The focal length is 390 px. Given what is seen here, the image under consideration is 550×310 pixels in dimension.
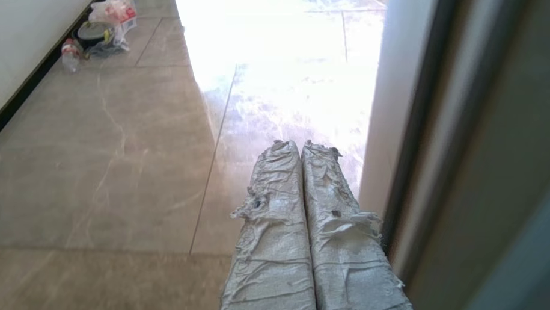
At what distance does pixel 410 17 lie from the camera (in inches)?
14.03

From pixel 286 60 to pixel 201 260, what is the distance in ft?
2.832

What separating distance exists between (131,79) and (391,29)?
3.986 feet

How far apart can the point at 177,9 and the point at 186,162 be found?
1.028m

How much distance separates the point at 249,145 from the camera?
1.155m

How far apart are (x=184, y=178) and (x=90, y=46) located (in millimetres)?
841

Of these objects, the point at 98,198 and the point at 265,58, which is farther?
the point at 265,58

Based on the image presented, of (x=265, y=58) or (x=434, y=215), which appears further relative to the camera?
(x=265, y=58)

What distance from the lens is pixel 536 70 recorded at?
0.237m

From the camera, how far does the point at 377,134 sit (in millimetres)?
514

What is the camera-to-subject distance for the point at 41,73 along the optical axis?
1.485 metres

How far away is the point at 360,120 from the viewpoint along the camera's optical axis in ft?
3.990

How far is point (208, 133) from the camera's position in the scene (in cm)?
120.5

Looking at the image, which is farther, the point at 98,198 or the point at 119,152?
the point at 119,152

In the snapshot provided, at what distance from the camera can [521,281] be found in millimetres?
419

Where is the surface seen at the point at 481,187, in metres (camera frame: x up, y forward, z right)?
(-0.026, 0.308, 0.162)

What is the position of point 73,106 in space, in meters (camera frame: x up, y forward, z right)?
(0.171, 1.350, -0.712)

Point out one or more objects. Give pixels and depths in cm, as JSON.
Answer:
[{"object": "hallway", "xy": [119, 158], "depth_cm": 114.6}]
